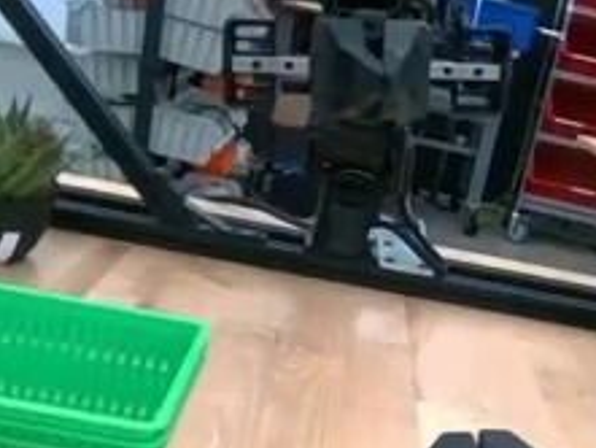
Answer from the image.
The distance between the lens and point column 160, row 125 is 2.97 meters.
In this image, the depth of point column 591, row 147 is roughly 2.96 meters.
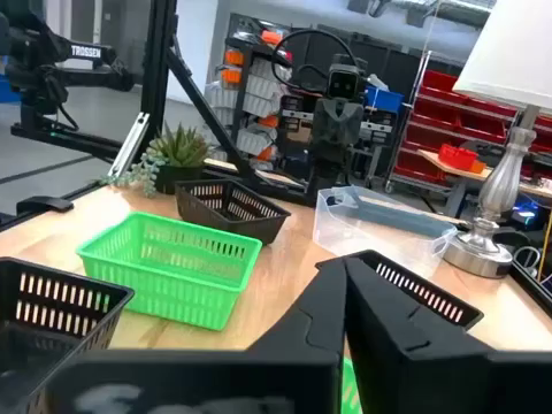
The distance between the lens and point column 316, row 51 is 4.23 meters.
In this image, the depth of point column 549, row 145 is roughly 3.18 meters.
